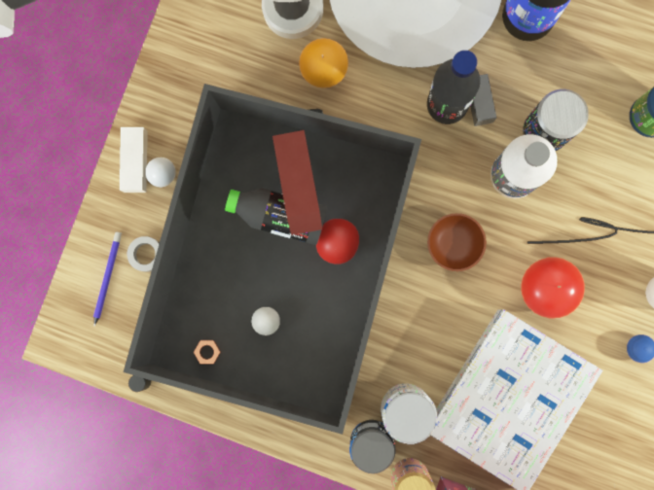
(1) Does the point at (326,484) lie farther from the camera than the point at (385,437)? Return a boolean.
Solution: True
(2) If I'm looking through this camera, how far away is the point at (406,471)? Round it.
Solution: Looks like 1.3 meters.
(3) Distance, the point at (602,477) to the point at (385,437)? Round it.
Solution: I get 0.3 meters.
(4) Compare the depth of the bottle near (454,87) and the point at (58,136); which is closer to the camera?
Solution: It's the bottle near (454,87).
